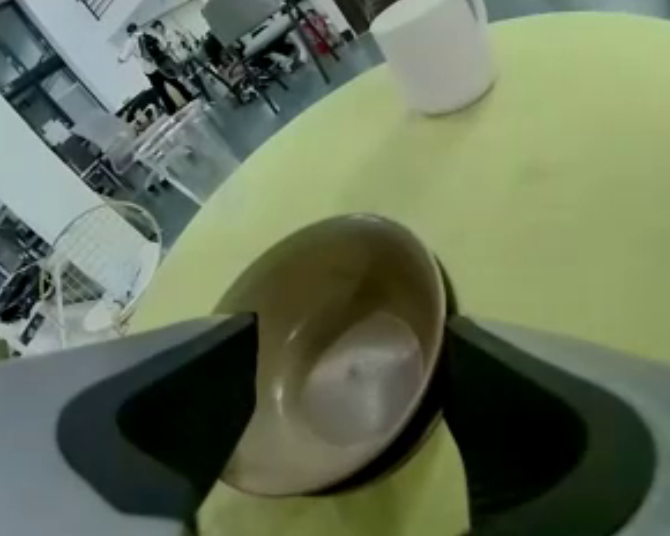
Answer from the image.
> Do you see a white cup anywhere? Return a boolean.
True
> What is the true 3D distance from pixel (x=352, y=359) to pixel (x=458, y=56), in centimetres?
22.2 cm.
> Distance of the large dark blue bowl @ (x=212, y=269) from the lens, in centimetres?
I don't see a large dark blue bowl.
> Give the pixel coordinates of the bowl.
(x=336, y=352)
